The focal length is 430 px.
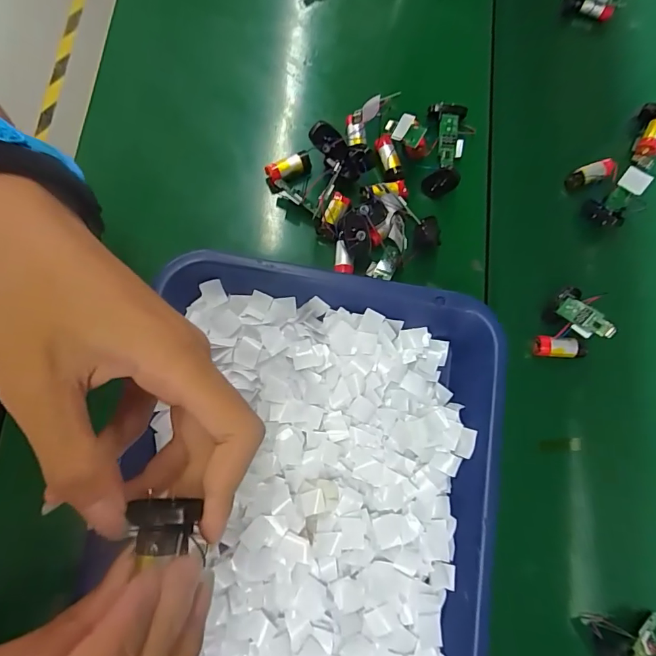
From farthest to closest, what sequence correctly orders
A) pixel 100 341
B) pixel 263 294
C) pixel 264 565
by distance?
1. pixel 263 294
2. pixel 264 565
3. pixel 100 341

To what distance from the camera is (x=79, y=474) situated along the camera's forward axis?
0.147 meters

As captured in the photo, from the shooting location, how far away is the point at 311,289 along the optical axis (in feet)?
1.028

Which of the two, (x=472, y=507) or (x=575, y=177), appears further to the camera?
(x=575, y=177)

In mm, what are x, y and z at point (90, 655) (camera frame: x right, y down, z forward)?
(-64, 88, 117)

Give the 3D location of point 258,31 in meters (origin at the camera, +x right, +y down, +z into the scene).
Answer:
(-0.062, -0.263, 0.386)

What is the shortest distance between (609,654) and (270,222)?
0.386 metres

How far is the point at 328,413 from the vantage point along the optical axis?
307 millimetres

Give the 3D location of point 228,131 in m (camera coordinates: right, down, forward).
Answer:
(-0.084, -0.166, 0.368)

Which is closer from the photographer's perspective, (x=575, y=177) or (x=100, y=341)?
(x=100, y=341)

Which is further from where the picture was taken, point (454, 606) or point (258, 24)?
point (258, 24)

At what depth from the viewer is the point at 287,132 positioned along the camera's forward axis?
0.368m

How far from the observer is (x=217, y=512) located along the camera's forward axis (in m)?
0.164

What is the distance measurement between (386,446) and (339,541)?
0.069 metres

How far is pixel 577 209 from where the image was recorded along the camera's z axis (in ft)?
1.237

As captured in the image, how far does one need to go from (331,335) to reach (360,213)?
0.095m

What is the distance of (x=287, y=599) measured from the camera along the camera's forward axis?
0.907 ft

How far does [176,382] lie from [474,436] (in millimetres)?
222

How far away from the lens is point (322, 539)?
0.287 meters

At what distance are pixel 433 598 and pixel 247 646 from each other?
0.124 meters

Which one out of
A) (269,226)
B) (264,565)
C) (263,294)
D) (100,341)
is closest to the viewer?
(100,341)

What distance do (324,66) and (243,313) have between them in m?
0.242

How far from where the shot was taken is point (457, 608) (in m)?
0.278
